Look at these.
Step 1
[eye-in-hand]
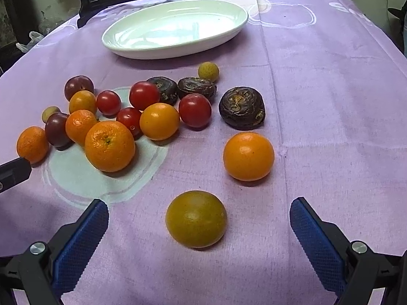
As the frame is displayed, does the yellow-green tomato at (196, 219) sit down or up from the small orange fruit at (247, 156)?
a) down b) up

a)

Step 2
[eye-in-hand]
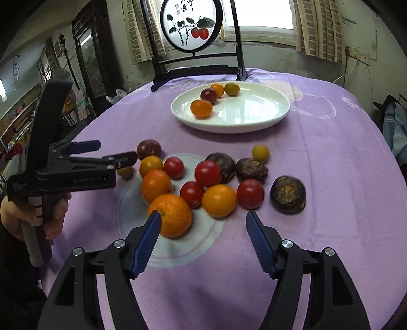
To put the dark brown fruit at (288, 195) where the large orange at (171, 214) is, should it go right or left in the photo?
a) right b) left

b)

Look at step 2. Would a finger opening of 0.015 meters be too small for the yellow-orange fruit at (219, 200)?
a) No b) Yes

b)

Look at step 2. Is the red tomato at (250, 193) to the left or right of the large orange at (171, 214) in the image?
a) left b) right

b)

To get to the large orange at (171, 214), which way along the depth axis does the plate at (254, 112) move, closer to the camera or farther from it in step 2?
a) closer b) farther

a)

